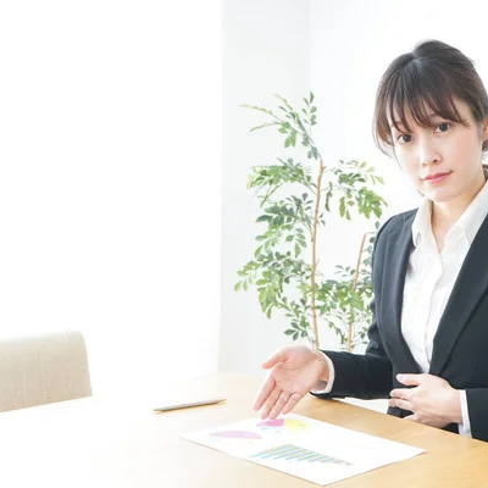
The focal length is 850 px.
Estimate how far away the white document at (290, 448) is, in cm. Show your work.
Edge pixels: (186, 436), (422, 453)
Actual size ≈ 37.3 cm
Size in the image = √((422 − 186)² + (453 − 436)²) = 237 px
Depth = focal length × actual size ÷ size in the image = 850 × 37.3 ÷ 237 = 133.8 cm
